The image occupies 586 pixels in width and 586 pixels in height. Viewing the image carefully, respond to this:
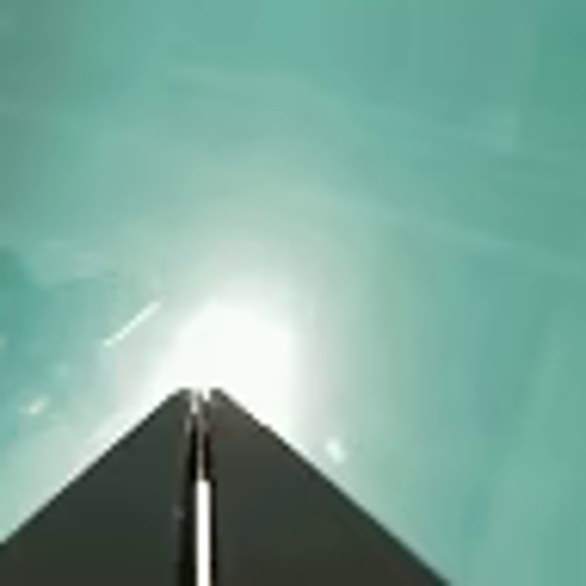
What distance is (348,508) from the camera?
137 millimetres

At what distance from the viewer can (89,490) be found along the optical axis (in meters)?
0.135

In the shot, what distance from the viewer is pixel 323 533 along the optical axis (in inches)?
5.09

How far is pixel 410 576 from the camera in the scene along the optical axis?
0.122m

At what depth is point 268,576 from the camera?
128 millimetres

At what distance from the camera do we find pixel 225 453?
0.150 m

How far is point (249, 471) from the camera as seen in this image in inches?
5.71
